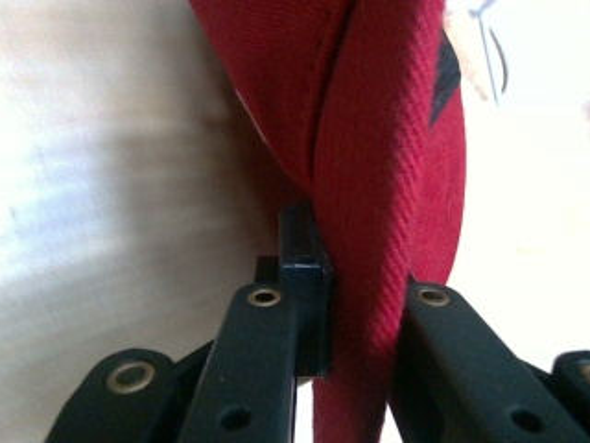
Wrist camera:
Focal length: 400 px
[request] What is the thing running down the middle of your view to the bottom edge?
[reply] It is a piece of red fabric with a ribbed texture.
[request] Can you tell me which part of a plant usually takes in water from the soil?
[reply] The roots usually take in water from the soil.
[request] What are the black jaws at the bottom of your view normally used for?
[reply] They are normally used for grasping and holding things.
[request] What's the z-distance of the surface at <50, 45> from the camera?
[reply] It's 18 cm away.
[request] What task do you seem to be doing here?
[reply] I seem to be gripping and handling a piece of red cloth.
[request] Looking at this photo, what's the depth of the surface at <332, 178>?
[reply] The surface at <332, 178> sits about 8 cm away.
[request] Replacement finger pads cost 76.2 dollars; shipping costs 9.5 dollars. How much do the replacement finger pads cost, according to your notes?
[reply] The replacement finger pads cost 76.2 dollars.
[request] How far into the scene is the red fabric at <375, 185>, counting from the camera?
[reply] Roughly 7 cm.
